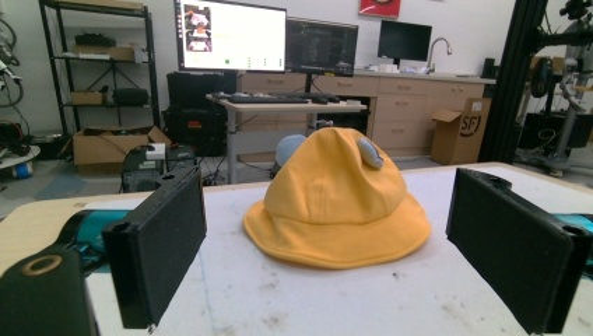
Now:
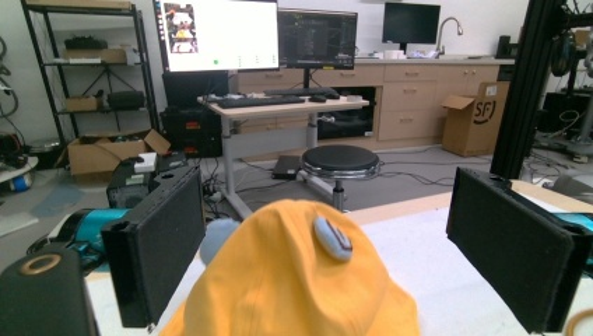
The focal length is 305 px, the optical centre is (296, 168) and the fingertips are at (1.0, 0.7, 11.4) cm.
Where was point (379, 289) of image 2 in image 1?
[402, 187]
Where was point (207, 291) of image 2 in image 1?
[289, 175]
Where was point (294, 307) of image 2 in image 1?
[348, 186]
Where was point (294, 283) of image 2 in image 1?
[347, 174]
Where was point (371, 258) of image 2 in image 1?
[394, 170]
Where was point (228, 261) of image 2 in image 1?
[300, 159]
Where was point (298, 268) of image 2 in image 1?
[351, 162]
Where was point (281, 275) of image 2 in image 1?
[337, 170]
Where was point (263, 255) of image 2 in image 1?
[323, 159]
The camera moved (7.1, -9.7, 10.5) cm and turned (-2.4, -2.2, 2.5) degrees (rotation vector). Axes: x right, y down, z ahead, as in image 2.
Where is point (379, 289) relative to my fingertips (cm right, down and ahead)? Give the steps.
In image 1: (402, 187)
Lens distortion: small
Without the rotation = (402, 187) rotated by (2.4, 2.2, -2.5) degrees = (416, 169)
Disparity in y = 169 − 289 = -120 px
Pixels from centre = 169 − 168 = 1 px
Depth = (focal length × move down − pixels from centre × move ahead) ÷ disparity = (305 × (-9.7) − 1 × 10.5) ÷ (-120) = (-2958.5 − 10.5) ÷ (-120) = -2969 ÷ (-120) = 24.7 cm
Right of the camera = (x − centre x) × depth ÷ focal length = (379 − 296) × 24.7 ÷ 305 = 6.7 cm
Down from the camera = (y − centre y) × depth ÷ focal length = (289 − 168) × 24.7 ÷ 305 = 9.8 cm
From the fingertips = (right, down, depth) − fingertips = (6.7, 9.8, 24.7) − (1.0, 0.7, 11.4) = (5.7, 9.1, 13.3) cm
Between the fingers? no
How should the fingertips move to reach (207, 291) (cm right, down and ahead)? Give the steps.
In image 1: (289, 175)
Lens distortion: small
Without the rotation = (289, 175) rotated by (2.4, 2.2, -2.5) degrees = (301, 162)
Disparity in y = 162 − 291 = -129 px
Pixels from centre = 162 − 168 = -6 px
Depth = (focal length × move down − pixels from centre × move ahead) ÷ disparity = (305 × (-9.7) − (-6) × 10.5) ÷ (-129) = (-2958.5 − (-63)) ÷ (-129) = -2895.5 ÷ (-129) = 22.4 cm
Right of the camera = (x − centre x) × depth ÷ focal length = (207 − 296) × 22.4 ÷ 305 = -6.5 cm
Down from the camera = (y − centre y) × depth ÷ focal length = (291 − 168) × 22.4 ÷ 305 = 9.0 cm
From the fingertips = (right, down, depth) − fingertips = (-6.5, 9.0, 22.4) − (1.0, 0.7, 11.4) = (-7.5, 8.3, 11.0) cm
Between the fingers? no
